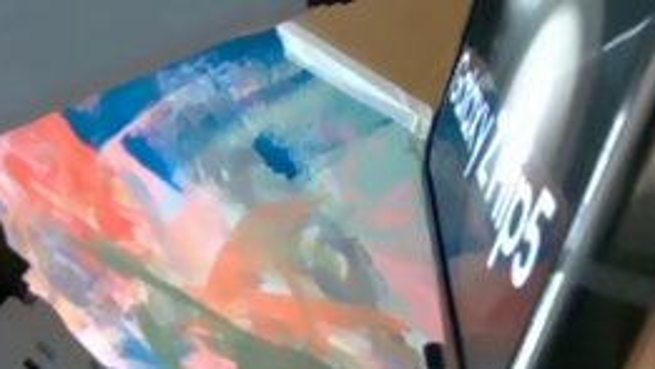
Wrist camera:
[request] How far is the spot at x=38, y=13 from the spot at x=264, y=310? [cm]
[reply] 90.8
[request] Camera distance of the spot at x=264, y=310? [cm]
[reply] 110.1
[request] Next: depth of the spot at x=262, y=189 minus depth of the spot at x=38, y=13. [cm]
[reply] 76.8
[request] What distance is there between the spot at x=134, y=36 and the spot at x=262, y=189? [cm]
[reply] 77.0
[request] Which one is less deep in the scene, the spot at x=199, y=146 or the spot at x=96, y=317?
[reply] spot at x=199, y=146
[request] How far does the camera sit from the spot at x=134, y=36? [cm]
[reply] 21.8
